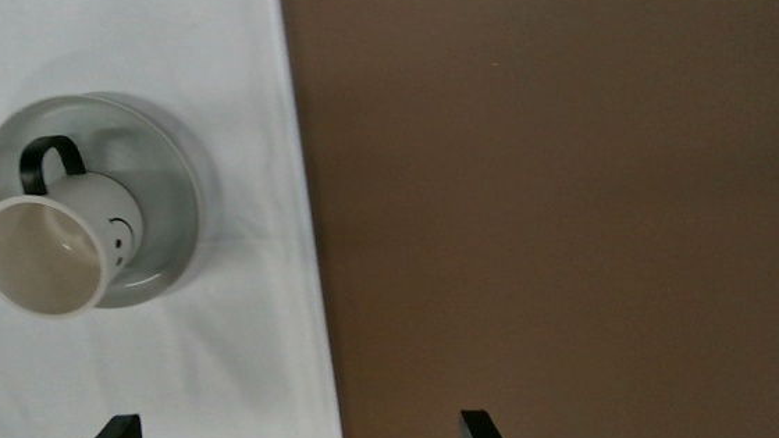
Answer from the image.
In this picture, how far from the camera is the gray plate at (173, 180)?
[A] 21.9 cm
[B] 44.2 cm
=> [B] 44.2 cm
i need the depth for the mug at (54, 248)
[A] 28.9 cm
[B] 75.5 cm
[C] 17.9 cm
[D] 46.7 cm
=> [D] 46.7 cm
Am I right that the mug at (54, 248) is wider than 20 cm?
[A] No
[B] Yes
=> [A] No
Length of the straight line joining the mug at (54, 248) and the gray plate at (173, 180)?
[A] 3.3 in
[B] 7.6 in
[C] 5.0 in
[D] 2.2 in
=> [C] 5.0 in
